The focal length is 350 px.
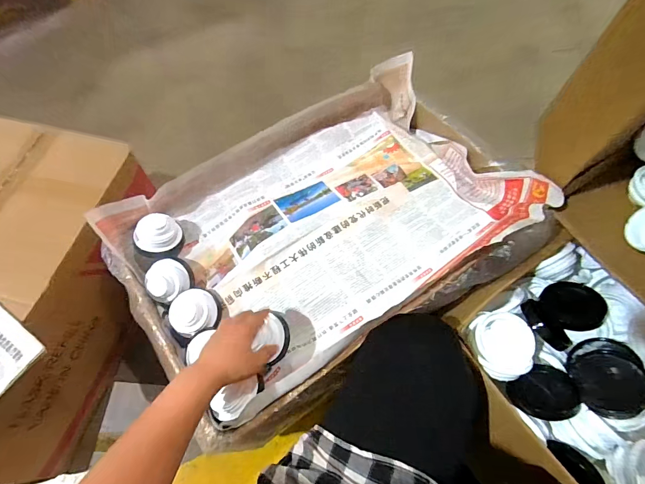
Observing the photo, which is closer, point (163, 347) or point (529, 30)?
point (163, 347)

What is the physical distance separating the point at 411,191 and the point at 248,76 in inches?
37.92

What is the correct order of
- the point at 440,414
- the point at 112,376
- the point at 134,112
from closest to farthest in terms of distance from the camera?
the point at 440,414
the point at 112,376
the point at 134,112

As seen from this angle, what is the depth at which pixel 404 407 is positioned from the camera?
1.928ft

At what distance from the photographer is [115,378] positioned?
78.5 cm

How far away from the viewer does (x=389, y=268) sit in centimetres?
62.2

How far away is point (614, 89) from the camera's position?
1.683 ft

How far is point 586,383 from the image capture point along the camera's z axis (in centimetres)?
52.0

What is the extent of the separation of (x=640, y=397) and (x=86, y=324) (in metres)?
0.932

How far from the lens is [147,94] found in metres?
1.390

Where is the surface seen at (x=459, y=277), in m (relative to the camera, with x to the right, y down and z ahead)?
(0.221, 0.060, 0.574)

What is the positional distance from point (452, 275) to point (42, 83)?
167.3cm

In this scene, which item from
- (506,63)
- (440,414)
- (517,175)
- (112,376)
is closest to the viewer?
(440,414)

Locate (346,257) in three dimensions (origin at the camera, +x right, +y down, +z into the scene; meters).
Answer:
(0.041, 0.030, 0.629)

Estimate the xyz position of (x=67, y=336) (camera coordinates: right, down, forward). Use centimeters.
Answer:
(-49.0, 18.2, 63.2)

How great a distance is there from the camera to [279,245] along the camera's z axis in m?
0.638

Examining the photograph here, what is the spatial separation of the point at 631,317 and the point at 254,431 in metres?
0.603

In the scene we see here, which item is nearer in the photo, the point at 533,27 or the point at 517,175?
the point at 517,175

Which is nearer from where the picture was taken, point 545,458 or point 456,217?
point 545,458

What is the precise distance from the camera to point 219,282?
0.622m

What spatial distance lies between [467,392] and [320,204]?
416 mm

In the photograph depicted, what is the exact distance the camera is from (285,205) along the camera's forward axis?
2.264 ft

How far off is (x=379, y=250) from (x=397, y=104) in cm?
35.8
